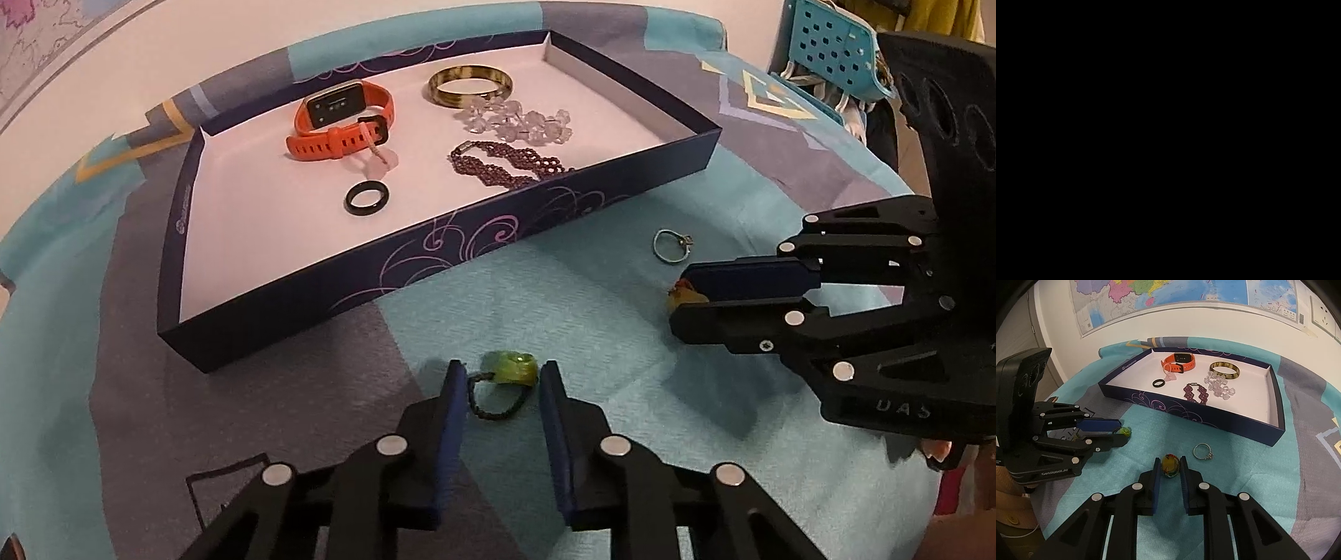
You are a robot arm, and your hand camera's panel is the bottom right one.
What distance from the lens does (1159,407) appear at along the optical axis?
0.18 meters

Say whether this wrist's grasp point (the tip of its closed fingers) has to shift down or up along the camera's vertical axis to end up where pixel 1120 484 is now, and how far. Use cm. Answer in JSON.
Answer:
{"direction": "down", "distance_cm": 2.2}

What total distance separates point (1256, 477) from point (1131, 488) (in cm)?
11.5

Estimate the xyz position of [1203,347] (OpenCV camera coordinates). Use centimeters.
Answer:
(9.0, -21.4, 29.4)

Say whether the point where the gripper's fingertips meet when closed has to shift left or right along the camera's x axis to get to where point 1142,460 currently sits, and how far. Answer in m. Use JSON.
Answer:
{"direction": "left", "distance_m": 0.030}

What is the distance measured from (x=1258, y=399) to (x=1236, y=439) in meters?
0.09

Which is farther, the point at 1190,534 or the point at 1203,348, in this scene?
the point at 1203,348

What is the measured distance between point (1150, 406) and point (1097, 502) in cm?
14.6

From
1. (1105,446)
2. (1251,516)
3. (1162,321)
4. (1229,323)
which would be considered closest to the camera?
(1251,516)

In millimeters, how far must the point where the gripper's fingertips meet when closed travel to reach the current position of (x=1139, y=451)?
40

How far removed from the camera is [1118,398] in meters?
0.21

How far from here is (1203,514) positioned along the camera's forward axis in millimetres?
66

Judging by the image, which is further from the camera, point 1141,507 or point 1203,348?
point 1203,348

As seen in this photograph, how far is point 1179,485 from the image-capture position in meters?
0.12

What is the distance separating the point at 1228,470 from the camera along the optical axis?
116 mm

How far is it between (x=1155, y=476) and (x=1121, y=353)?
0.51 m

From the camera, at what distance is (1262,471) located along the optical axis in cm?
10.6

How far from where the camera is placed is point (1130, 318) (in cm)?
32.7

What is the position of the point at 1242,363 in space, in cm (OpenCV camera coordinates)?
(15.3, -13.6, 22.2)

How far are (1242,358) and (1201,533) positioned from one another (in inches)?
11.62

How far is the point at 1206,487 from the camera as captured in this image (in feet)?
0.25

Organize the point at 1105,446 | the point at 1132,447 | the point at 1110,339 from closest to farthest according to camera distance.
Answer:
the point at 1105,446
the point at 1132,447
the point at 1110,339

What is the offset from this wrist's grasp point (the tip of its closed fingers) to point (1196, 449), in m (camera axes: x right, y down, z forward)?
(0.028, -0.015, 0.008)

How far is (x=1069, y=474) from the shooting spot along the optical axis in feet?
0.27

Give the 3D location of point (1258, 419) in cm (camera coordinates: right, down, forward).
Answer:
(12.0, -1.2, 14.7)

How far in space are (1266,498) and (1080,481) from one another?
20.8 cm

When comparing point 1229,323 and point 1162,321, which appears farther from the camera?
point 1162,321
